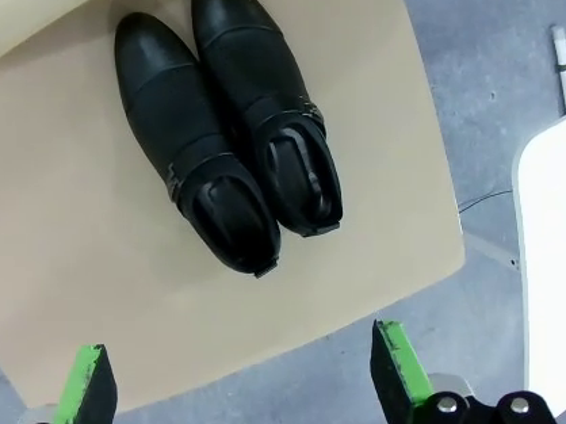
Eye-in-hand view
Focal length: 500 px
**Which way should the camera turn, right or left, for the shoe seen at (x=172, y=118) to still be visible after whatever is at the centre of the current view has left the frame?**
left

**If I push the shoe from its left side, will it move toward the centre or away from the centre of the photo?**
toward the centre

